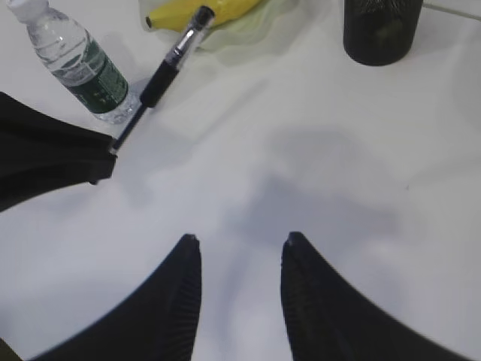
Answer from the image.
Projected onto the approach axis, the distance from the fingertips to the yellow banana comes to 16.3 inches.
The side of the gripper that the yellow banana is on is the left.
The gripper-frame vertical offset from the gripper line to the yellow banana comes out to 2.1 inches up.
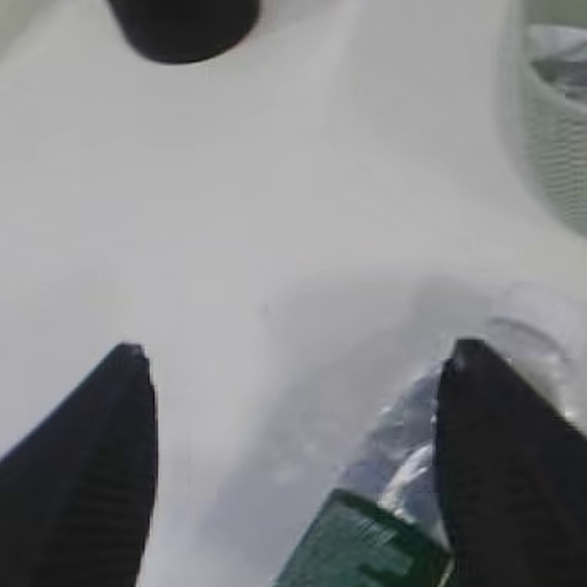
Projected onto the approach axis, the distance from the fingertips to the white cap comes to 5.1 inches.
The side of the gripper that the white cap is on is the right.
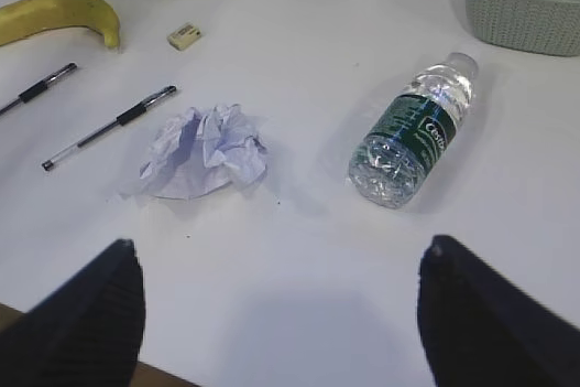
Projected onto the approach axis, the distance from the fingertips to the paper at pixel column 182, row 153 comes to 12.8 inches.
The side of the gripper that the paper is on is the left.
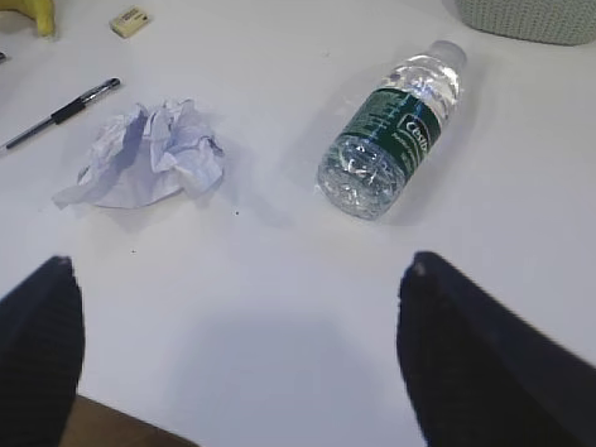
Projected onto the approach axis, the distance from the fingertips to the bottle comes to 11.1 inches.
The side of the gripper that the white cap is on is the right.
